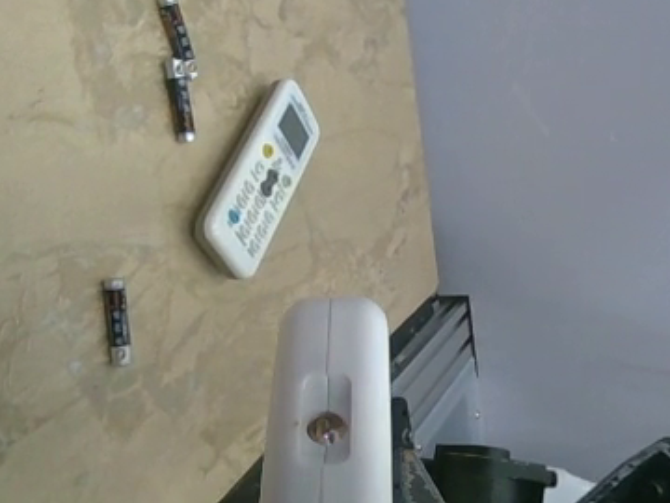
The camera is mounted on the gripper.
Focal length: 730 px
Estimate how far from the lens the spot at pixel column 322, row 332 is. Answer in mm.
102 millimeters.
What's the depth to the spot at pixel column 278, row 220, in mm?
452 millimeters.
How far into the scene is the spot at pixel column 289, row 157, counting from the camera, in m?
0.464 meters.
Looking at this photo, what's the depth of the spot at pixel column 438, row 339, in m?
0.727 meters.
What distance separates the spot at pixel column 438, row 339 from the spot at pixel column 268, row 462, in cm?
65.0 centimeters.
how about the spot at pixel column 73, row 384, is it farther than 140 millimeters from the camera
Yes.
